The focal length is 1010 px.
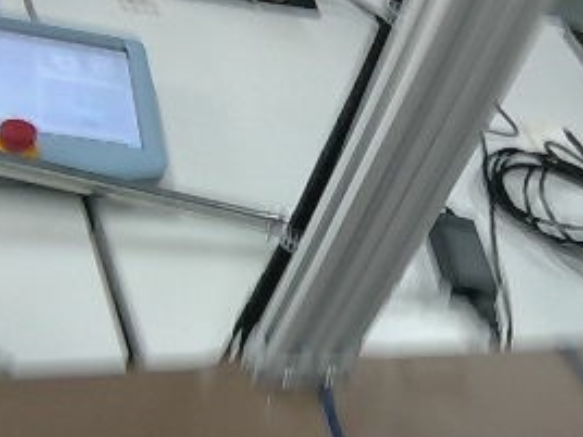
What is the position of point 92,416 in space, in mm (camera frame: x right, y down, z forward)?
(-114, 114, 592)

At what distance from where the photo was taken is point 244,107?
1029 mm

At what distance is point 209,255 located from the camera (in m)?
0.843

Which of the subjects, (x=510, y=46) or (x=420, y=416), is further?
(x=420, y=416)

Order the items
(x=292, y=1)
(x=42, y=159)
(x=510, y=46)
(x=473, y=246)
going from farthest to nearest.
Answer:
1. (x=292, y=1)
2. (x=473, y=246)
3. (x=42, y=159)
4. (x=510, y=46)

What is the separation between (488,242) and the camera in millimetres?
996

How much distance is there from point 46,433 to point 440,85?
29.0cm

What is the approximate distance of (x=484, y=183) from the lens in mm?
1077

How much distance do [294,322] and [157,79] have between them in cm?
47.9

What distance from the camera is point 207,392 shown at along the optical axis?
633 mm

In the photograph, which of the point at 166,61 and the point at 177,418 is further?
the point at 166,61

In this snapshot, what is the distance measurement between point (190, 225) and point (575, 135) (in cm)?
58.7

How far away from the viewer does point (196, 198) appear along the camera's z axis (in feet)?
2.746

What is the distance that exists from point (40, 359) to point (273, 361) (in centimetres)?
17.8

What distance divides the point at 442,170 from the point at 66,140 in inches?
15.58

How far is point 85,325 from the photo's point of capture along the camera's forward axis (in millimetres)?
737

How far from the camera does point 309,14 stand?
48.61 inches

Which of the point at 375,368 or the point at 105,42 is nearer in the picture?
the point at 375,368

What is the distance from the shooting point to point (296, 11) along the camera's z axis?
122.8cm

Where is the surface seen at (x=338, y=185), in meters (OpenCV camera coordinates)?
(0.026, -0.018, 0.549)

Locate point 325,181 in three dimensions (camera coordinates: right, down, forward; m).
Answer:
(0.019, -0.021, 0.569)

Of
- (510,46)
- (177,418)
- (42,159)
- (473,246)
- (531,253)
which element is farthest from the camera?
(531,253)

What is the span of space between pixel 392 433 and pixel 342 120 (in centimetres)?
22.6
